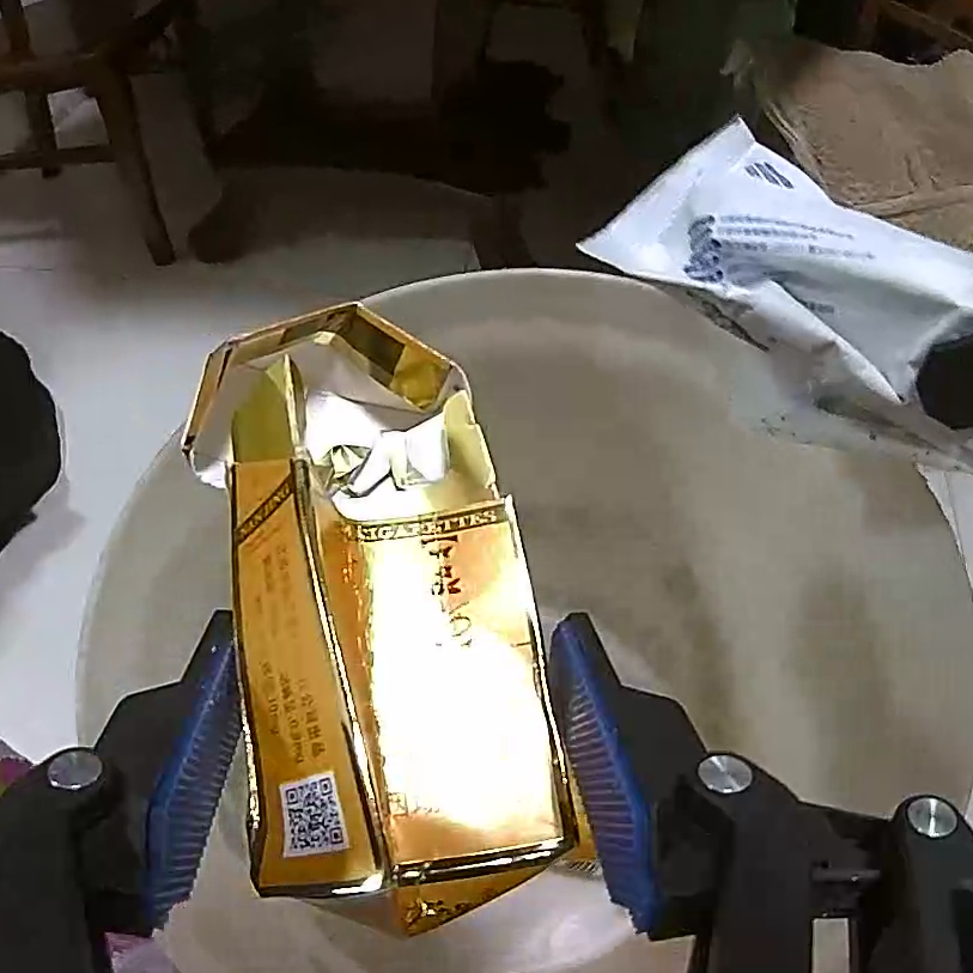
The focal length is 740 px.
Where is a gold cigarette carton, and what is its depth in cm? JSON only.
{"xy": [400, 730], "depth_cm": 10.3}
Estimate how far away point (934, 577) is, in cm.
18.6
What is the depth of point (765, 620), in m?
0.265
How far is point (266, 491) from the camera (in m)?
0.124
